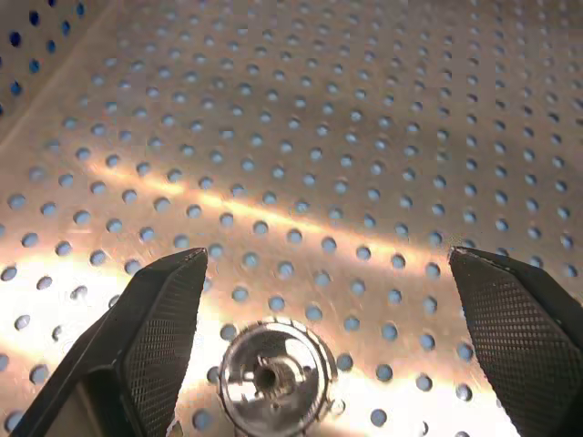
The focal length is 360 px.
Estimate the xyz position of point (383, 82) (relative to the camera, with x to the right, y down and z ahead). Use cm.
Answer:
(5.8, -8.5, 22.1)

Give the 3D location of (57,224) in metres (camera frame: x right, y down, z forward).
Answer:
(-0.106, 0.002, 0.164)

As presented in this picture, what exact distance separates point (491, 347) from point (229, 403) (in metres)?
0.086

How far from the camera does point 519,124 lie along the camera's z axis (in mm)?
214

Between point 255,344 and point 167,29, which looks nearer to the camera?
point 255,344

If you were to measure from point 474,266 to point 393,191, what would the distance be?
0.327 feet

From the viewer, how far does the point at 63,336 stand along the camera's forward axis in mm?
144

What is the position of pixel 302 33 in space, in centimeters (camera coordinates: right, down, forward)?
(1.0, -12.4, 23.7)

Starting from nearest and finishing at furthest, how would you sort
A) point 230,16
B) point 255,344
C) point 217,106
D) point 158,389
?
point 158,389, point 255,344, point 217,106, point 230,16

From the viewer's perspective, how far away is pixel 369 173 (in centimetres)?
19.0

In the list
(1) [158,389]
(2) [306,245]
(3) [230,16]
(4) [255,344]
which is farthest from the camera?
(3) [230,16]

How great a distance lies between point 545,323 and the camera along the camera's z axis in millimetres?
65

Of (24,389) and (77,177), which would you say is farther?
(77,177)

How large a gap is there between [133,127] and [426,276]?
16.8cm

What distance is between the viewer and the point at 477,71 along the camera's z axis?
0.760ft

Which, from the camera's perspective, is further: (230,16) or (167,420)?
(230,16)

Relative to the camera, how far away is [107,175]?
0.178m

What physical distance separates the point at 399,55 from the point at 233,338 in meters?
0.202

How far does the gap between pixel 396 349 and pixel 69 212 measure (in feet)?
0.525

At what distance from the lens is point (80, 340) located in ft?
0.205

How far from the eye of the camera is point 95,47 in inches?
8.42

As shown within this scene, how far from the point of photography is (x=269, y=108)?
0.205 m

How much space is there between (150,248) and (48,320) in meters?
0.049
